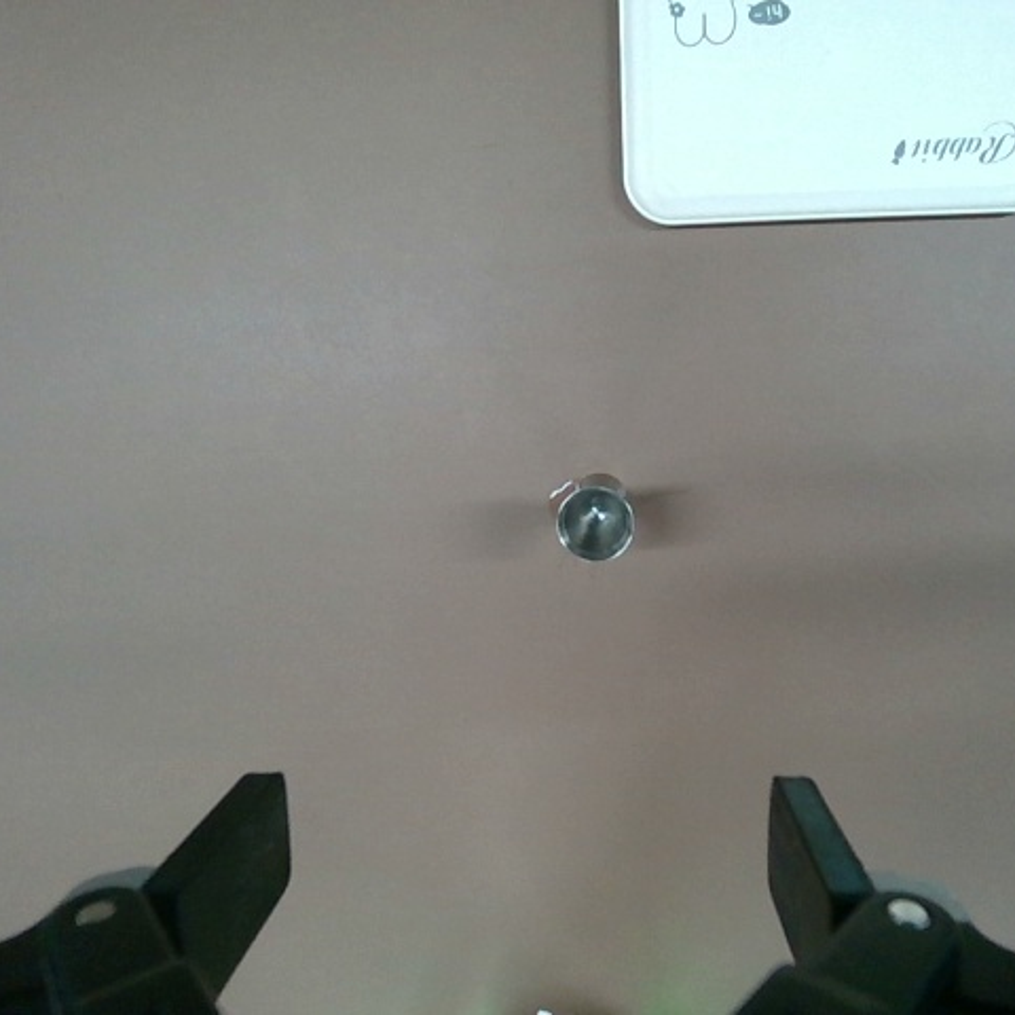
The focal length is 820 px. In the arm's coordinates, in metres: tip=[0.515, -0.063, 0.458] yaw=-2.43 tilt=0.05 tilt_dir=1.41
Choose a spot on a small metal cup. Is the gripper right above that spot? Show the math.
Small metal cup: at (595, 517)
Spot straight below the gripper: (590, 531)
Error right in the picture ≈ 0.004 m
Error up in the picture ≈ 0.010 m
Picture right, in the arm's axes = (cos(yaw), sin(yaw)) = (cos(-2.43), sin(-2.43)) = (-0.757, -0.653)
Picture up, in the arm's axes = (-sin(yaw), cos(yaw)) = (0.653, -0.757)
Move = error right × picture right + error up × picture up = 0.004 × (-0.757, -0.653) + 0.010 × (0.653, -0.757) = (0.004, -0.010) m
Goal = tip + move = (0.515, -0.063) + (0.004, -0.010) = (0.519, -0.073) m
Distance to move = √(0.004² + (-0.010)²) = 0.011 m
Lined up (within 0.02 m)? 0.011 < 0.02, so yes
